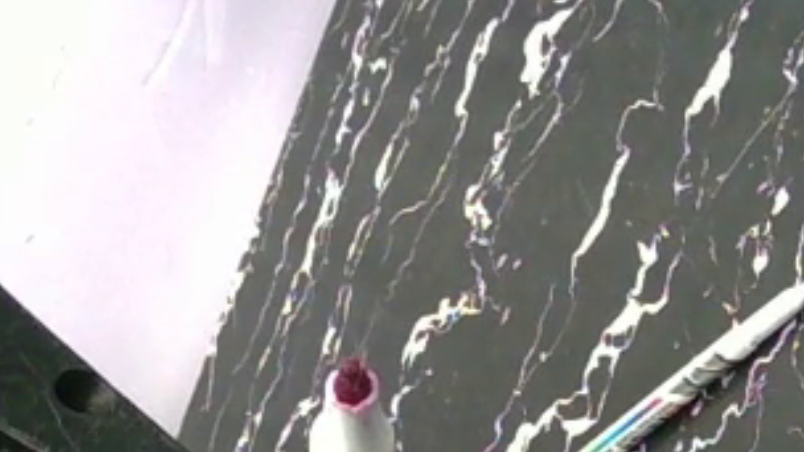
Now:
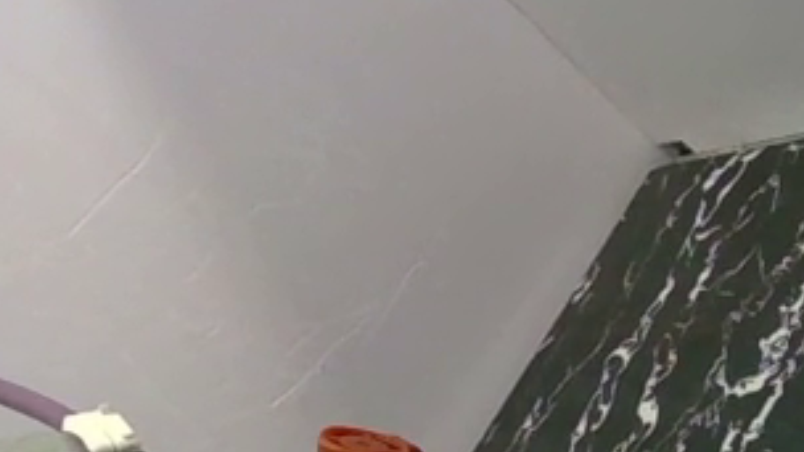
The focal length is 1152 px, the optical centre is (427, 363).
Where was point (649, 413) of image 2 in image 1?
out of view
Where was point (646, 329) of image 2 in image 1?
out of view
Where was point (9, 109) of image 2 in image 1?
out of view
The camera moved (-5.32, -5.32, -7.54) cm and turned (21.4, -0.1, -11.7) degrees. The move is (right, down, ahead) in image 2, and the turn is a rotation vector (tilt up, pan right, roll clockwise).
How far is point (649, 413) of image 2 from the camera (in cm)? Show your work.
Same point in image 1: out of view, so can't triangulate
Depth by eye: about 72.9 cm
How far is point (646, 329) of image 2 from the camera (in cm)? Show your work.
Same point in image 1: out of view, so can't triangulate
Depth by eye: about 79.4 cm
